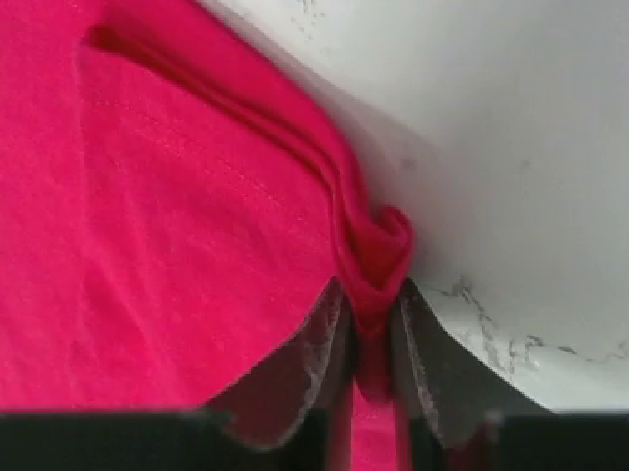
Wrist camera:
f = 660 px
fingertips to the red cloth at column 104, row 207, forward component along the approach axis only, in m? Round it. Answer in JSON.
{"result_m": 0.04}
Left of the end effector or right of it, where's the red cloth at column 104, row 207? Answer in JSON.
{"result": "left"}
